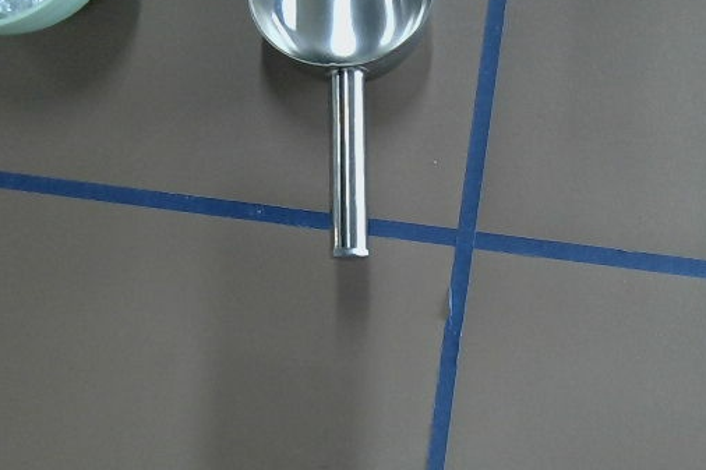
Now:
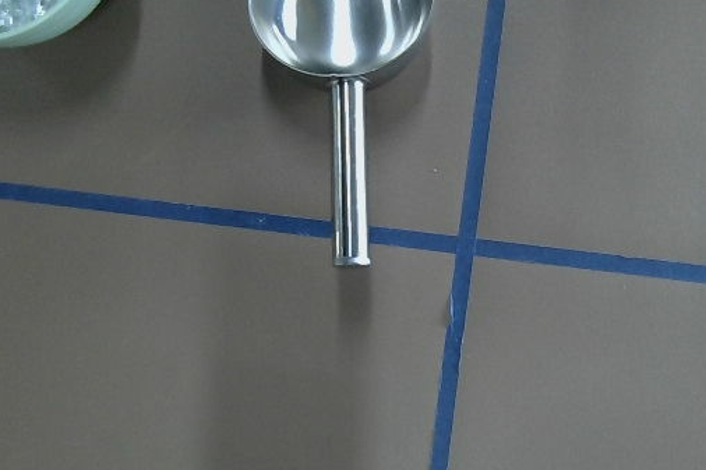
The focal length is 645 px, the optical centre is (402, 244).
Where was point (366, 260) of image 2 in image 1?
[364, 251]
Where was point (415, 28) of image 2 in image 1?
[415, 18]
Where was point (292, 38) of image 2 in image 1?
[291, 27]
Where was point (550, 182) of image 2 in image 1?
[550, 174]
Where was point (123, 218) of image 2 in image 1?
[121, 208]
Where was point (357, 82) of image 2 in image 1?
[357, 72]
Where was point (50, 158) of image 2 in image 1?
[48, 147]
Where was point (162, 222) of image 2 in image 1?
[160, 212]
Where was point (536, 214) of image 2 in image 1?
[536, 207]
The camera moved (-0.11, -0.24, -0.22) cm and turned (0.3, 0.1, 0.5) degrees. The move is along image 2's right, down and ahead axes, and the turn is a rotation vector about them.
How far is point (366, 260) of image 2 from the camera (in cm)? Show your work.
In image 1: (364, 251)
Lens distortion: small
Without the rotation = (364, 251) rotated by (-0.3, -0.1, -0.5) degrees = (363, 255)
Disparity in y = 255 − 260 = -5 px, too small to triangulate
Estimated depth ≈ 31.2 cm
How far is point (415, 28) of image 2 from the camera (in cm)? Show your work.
In image 1: (415, 18)
Lens distortion: small
Without the rotation = (415, 18) rotated by (-0.3, -0.1, -0.5) degrees = (412, 22)
Disparity in y = 22 − 28 = -6 px, too small to triangulate
Estimated depth ≈ 33.7 cm
